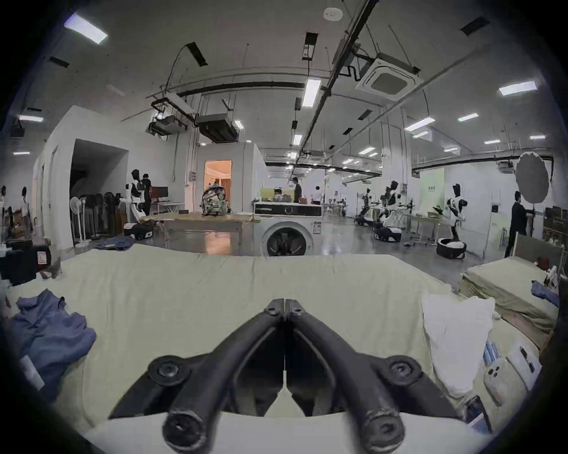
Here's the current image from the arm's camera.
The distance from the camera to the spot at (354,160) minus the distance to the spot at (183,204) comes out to 1.84 m.
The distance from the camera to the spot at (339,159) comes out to 7.19 m.
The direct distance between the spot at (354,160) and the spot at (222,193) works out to 7.51 m.
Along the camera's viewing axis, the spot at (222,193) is 1.37 m out.
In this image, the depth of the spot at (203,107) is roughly 4.99 m.
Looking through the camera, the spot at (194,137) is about 5.33 m away.
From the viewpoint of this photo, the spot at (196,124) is 4.68 m away.
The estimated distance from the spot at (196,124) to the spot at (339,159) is 6.20 m.
